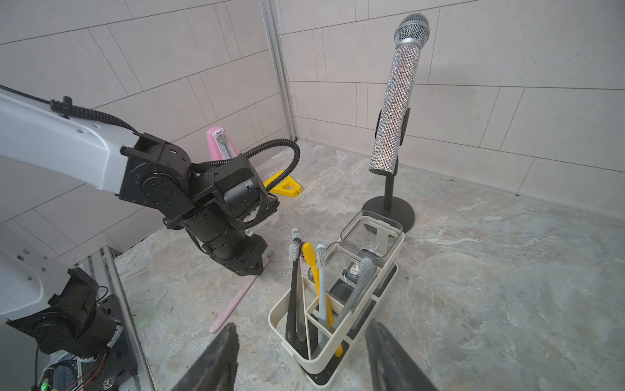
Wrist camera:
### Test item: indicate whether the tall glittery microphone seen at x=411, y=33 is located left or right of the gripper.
I'm going with right.

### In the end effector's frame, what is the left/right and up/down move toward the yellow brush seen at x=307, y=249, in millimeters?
You'd move 3 millimeters right and 62 millimeters down.

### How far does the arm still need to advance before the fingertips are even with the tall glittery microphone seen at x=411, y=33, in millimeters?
It's 343 millimeters.

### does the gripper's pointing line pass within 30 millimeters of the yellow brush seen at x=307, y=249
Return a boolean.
false

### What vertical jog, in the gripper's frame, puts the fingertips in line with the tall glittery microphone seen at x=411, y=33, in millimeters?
Go 159 millimeters up.

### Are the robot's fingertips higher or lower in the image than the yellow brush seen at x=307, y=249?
The robot's fingertips are lower in the image.

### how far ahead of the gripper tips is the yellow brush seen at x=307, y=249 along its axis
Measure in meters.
0.138 meters forward.

